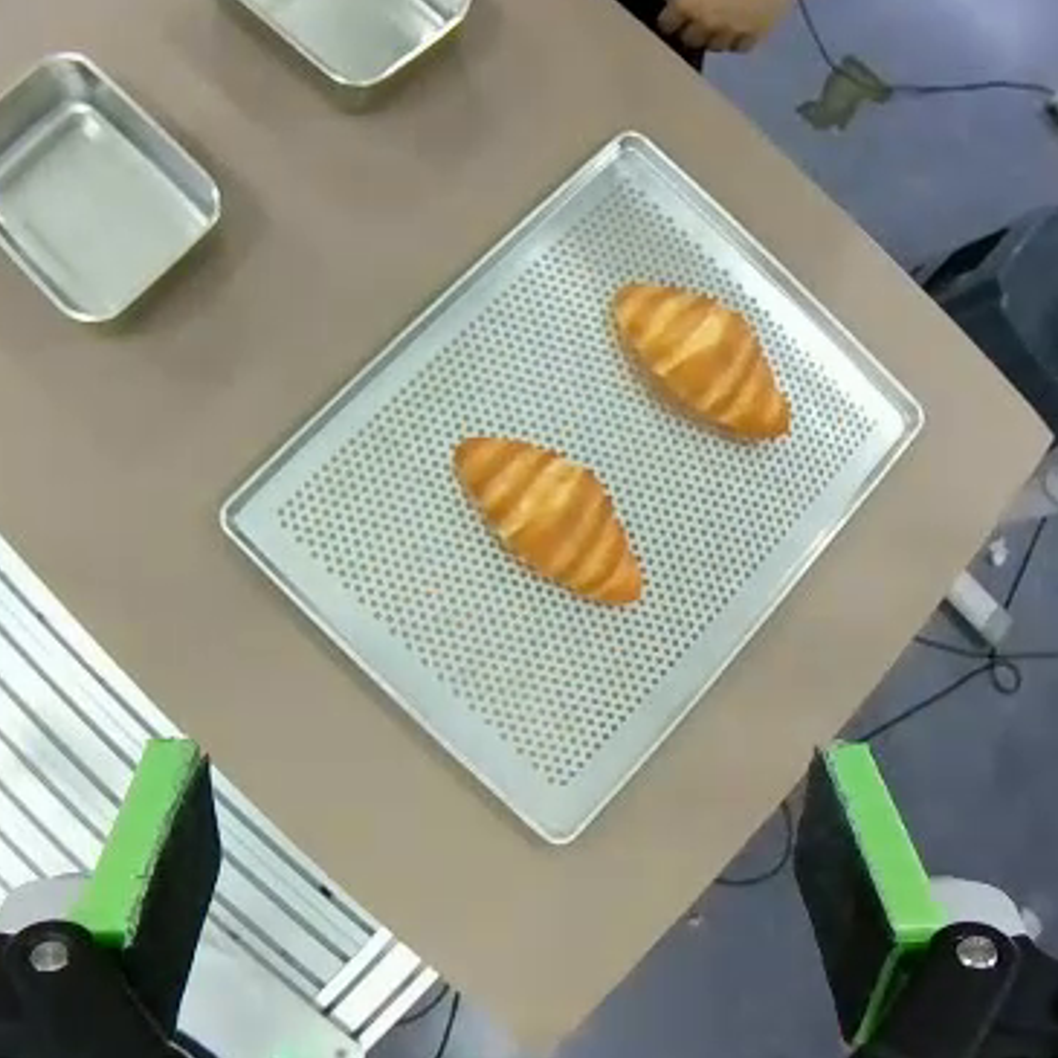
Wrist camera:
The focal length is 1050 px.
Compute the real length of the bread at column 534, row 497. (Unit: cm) around 12.4 cm
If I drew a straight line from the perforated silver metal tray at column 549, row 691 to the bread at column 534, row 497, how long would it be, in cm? around 12.9 cm
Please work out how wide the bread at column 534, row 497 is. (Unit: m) around 0.066 m
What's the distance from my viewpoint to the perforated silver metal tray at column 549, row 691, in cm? around 66.3 cm
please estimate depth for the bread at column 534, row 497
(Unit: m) around 0.640 m
